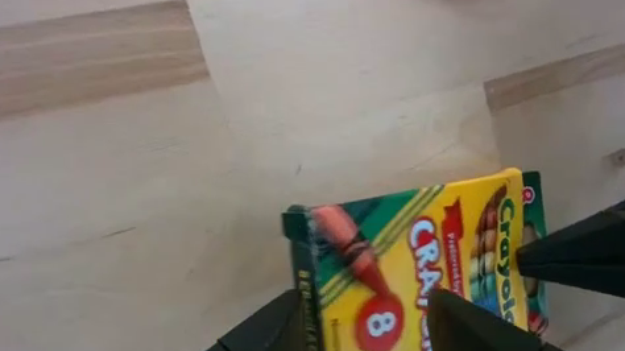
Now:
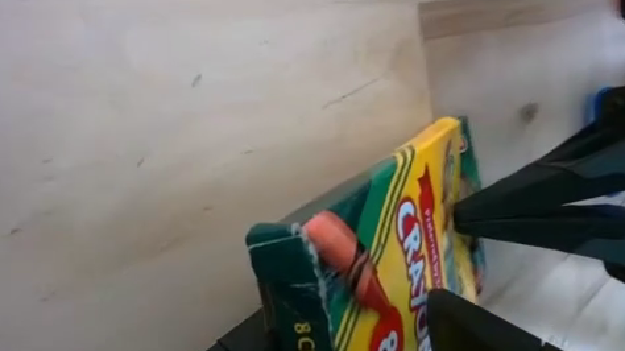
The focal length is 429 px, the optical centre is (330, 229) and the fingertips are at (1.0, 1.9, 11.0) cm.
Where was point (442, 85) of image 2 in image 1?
[512, 145]
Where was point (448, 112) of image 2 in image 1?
[513, 166]
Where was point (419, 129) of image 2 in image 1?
[472, 177]
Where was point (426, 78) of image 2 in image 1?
[495, 142]
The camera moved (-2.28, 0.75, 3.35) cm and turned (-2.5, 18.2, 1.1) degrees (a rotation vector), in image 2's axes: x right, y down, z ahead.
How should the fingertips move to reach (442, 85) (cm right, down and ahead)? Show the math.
Match in image 1: (512, 145)
Lens distortion: small
Without the rotation = (512, 145) rotated by (2.5, -18.2, -1.1) degrees = (365, 130)
Disparity in x = 365 - 442 = -77 px
Pixels from centre = 365 - 330 = 35 px
Depth = (focal length × move right - pixels from centre × move ahead) / disparity = (429 × (-2.28) - 35 × 3.35) / (-77) = (-978.12 - 117.25) / (-77) = -1095.37 / (-77) = 14.2 cm
Right of the camera = (x - centre x) × depth / focal length = (442 - 330) × 14.2 / 429 = 3.7 cm
Down from the camera = (y - centre y) × depth / focal length = (85 - 229) × 14.2 / 429 = -4.8 cm
Offset = (right, down, depth) - fingertips = (3.7, -4.8, 14.2) - (1.0, 1.9, 11.0) = (2.7, -6.7, 3.2) cm
Would the fingertips close on that exact spot? no
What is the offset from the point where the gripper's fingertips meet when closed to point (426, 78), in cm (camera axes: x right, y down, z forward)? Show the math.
Match in image 1: (495, 142)
Lens distortion: small
Without the rotation = (495, 142) rotated by (2.5, -18.2, -1.1) degrees = (350, 127)
Disparity in x = 350 - 426 = -76 px
Pixels from centre = 350 - 330 = 20 px
Depth = (focal length × move right - pixels from centre × move ahead) / disparity = (429 × (-2.28) - 20 × 3.35) / (-76) = (-978.12 - 67) / (-76) = -1045.12 / (-76) = 13.8 cm
Right of the camera = (x - centre x) × depth / focal length = (426 - 330) × 13.8 / 429 = 3.1 cm
Down from the camera = (y - centre y) × depth / focal length = (78 - 229) × 13.8 / 429 = -4.9 cm
Offset = (right, down, depth) - fingertips = (3.1, -4.9, 13.8) - (1.0, 1.9, 11.0) = (2.1, -6.8, 2.8) cm
Would the fingertips close on that exact spot? no
